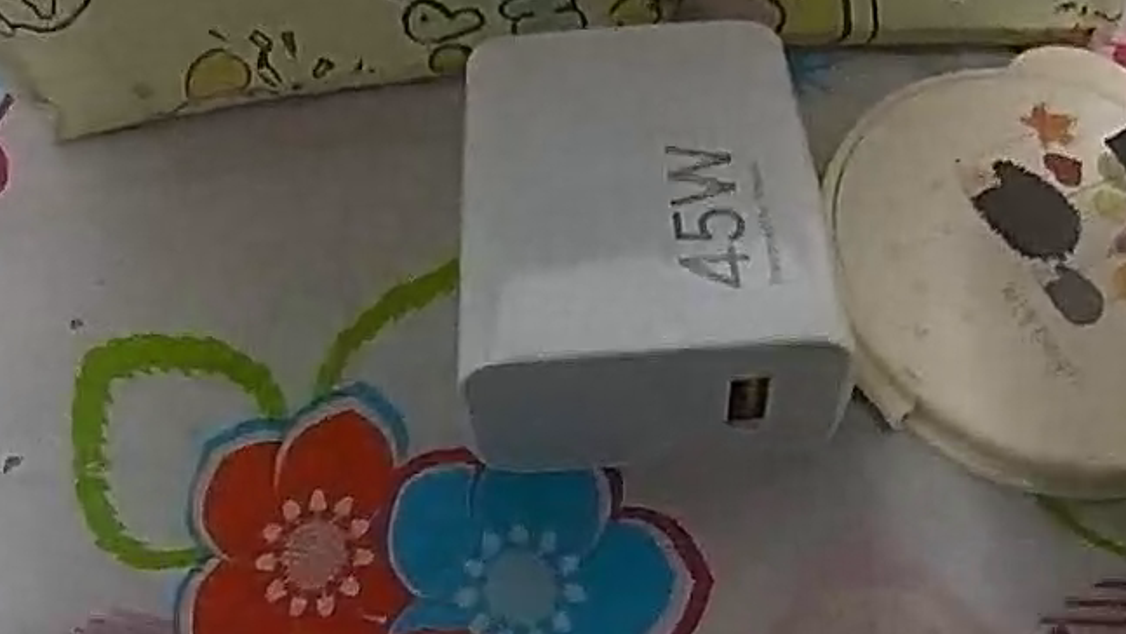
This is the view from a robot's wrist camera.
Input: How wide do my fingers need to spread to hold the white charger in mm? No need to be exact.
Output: 45 mm
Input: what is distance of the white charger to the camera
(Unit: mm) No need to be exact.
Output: 124 mm
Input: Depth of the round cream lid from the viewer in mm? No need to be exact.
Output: 140 mm
